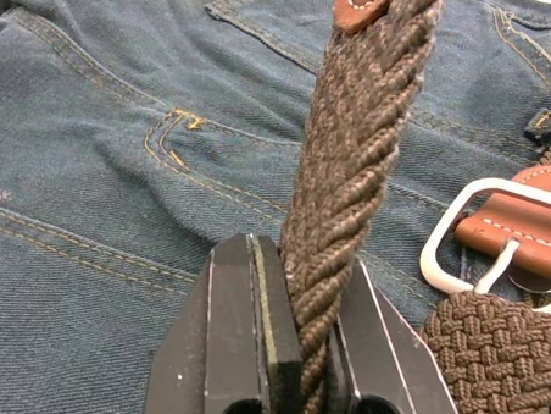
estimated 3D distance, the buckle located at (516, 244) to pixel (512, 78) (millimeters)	128
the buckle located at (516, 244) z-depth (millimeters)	133
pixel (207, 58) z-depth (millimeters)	245
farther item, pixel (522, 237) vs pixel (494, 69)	pixel (494, 69)
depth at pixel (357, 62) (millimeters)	70
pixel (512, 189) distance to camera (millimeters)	147
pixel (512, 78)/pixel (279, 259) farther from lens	pixel (512, 78)
